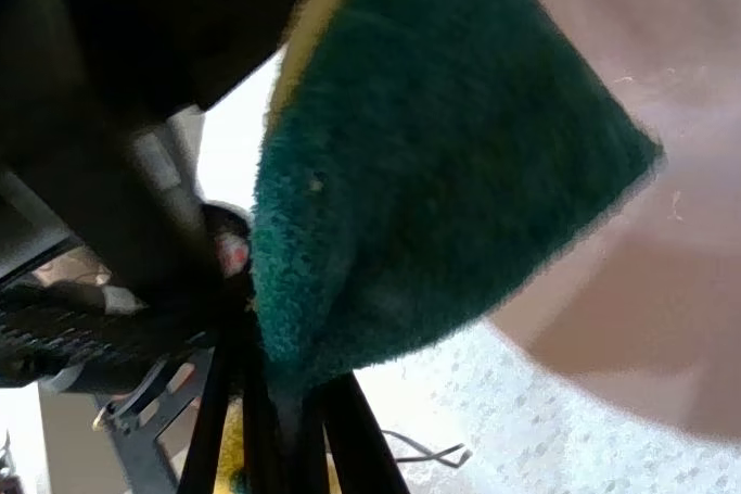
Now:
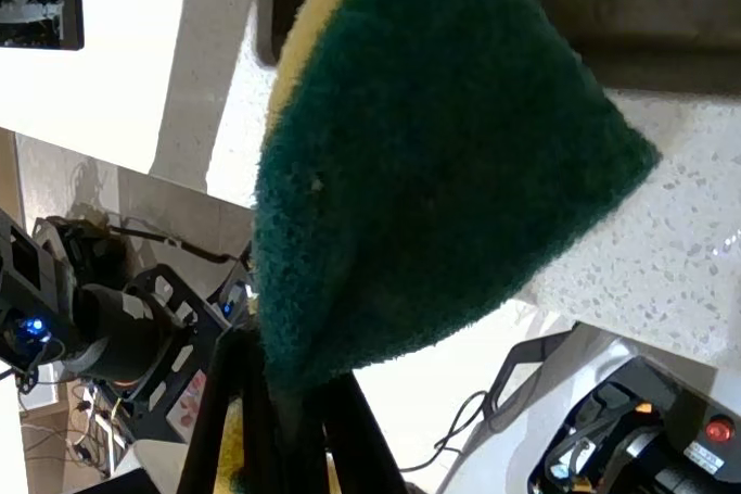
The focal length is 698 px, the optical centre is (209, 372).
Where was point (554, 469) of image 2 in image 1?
hidden
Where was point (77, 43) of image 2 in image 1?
out of view
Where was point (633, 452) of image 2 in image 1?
hidden
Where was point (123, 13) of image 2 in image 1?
out of view
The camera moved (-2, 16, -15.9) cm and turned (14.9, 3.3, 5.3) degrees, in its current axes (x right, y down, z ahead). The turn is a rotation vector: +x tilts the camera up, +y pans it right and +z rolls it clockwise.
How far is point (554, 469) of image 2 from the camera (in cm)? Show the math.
Same point in image 1: hidden, so can't triangulate
Depth by eye ≈ 105.4 cm
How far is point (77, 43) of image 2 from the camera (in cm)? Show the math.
Same point in image 1: out of view, so can't triangulate
Depth by eye ≈ 70.7 cm
